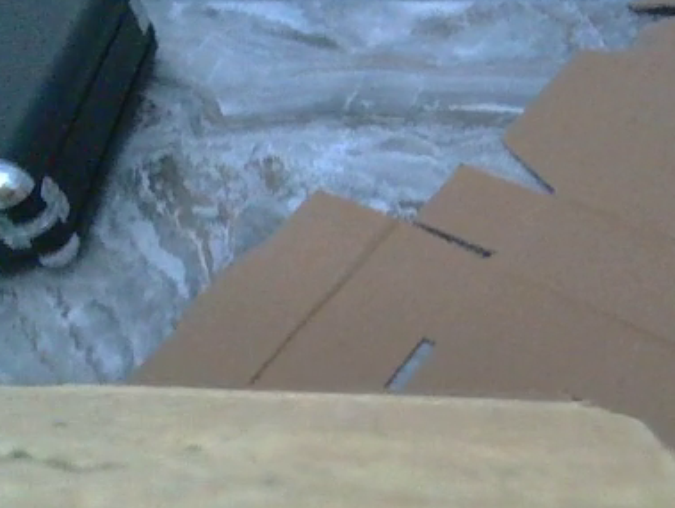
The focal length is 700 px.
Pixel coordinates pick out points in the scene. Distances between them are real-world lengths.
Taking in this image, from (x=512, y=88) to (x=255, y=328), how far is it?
0.203m

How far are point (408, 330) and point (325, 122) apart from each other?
0.531ft

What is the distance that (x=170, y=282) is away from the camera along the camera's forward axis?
358 mm

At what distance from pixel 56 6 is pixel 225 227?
0.176 meters

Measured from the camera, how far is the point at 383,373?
0.958 feet

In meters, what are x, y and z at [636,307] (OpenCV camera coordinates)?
(0.127, 0.022, 0.283)

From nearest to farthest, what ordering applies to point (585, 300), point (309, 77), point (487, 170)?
point (585, 300) → point (487, 170) → point (309, 77)

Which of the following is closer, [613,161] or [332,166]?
[613,161]

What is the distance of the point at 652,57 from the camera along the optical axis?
0.387 m

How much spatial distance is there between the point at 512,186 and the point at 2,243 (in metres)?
0.252

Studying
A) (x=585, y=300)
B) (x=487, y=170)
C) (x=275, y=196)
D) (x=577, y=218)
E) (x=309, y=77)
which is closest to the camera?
(x=585, y=300)

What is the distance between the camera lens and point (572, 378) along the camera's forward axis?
0.269 metres

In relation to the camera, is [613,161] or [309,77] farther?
[309,77]

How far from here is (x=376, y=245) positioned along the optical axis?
0.341 meters

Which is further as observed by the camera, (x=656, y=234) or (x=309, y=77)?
(x=309, y=77)

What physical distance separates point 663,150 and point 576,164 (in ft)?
0.145

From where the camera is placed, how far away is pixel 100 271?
1.234ft

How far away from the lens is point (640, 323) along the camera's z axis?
278 millimetres

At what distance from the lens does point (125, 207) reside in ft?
1.332

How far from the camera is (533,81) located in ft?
1.305

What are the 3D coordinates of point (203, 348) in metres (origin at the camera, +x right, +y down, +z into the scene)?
(-0.060, 0.044, 0.324)

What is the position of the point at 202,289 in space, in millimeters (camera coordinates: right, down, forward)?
(-65, 18, 350)

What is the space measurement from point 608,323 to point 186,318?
0.637 feet
